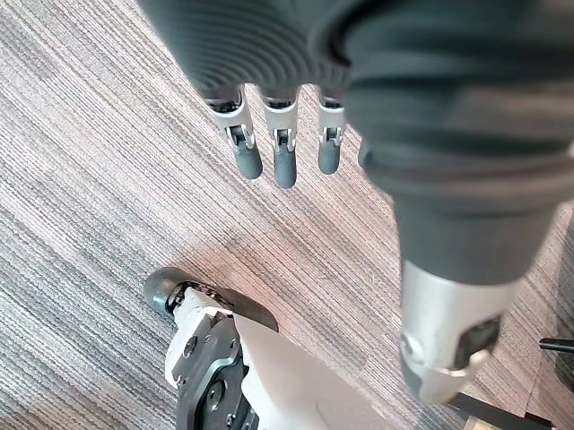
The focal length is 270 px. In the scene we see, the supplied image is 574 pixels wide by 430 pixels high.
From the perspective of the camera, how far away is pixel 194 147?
428 mm

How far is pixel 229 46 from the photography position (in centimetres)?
6.6

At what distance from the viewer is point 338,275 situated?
1.501ft

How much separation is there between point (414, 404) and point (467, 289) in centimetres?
53.9

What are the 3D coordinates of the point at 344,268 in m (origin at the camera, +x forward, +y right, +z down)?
(0.463, 0.087, 0.078)

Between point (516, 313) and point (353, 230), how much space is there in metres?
0.41

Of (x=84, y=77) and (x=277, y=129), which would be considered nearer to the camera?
(x=277, y=129)

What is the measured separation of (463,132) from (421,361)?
0.05 meters

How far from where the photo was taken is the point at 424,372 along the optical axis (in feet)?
0.22

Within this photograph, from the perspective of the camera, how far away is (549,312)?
23.77 inches

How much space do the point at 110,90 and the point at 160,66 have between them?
8.2cm

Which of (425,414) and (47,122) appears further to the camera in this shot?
(425,414)

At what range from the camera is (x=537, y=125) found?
0.126 ft

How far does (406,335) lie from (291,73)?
0.07 meters

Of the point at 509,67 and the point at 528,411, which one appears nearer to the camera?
the point at 509,67

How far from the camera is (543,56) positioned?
0.123 ft

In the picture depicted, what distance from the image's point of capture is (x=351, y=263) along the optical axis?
468 millimetres

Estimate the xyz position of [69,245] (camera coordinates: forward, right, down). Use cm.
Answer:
(37.8, -31.3, 3.1)

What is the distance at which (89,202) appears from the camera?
1.277 feet

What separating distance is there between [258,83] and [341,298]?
0.42m

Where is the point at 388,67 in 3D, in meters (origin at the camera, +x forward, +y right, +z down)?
(0.048, 0.017, -0.027)

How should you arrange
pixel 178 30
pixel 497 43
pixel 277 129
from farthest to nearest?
pixel 277 129, pixel 178 30, pixel 497 43

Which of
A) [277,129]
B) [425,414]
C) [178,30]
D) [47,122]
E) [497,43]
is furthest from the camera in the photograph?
[425,414]
